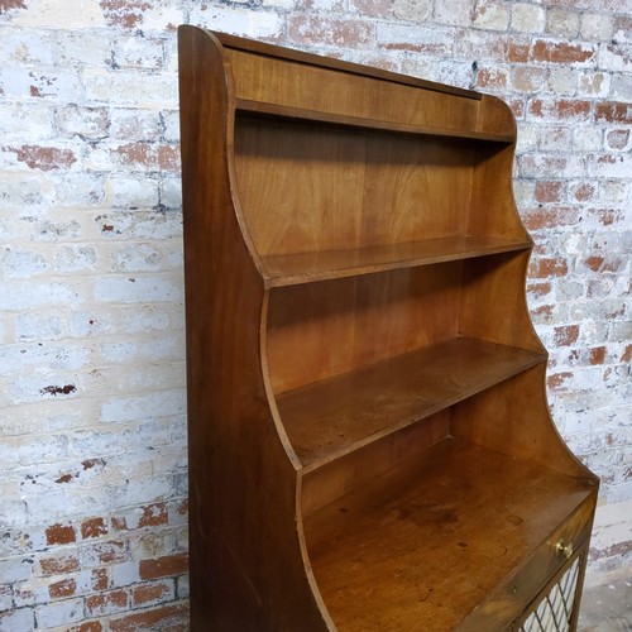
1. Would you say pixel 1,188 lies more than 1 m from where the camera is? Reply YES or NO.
YES.
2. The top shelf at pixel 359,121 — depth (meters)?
2.01 m.
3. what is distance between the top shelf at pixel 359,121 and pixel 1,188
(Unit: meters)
0.83 m.
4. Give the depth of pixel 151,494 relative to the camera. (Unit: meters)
2.51 m.
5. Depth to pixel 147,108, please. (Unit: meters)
2.28 m.
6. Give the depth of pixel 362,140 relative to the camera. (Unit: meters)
2.27 m.
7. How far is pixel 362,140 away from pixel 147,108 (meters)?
0.51 m.
